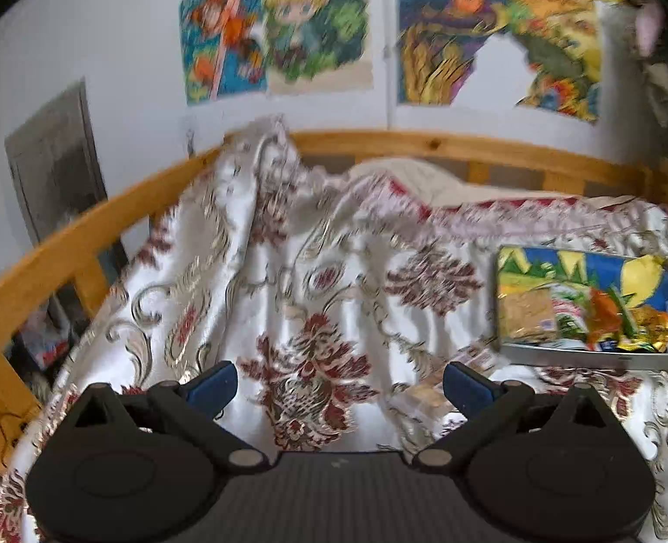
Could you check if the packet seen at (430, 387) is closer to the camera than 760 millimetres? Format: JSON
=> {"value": true}
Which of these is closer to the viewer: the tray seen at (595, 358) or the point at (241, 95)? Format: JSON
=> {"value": "tray seen at (595, 358)"}
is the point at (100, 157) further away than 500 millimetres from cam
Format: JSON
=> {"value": true}
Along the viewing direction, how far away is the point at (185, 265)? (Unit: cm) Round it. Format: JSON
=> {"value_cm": 38}
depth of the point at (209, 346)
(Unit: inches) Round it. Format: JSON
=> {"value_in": 11}
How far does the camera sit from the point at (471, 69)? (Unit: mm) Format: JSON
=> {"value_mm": 588}
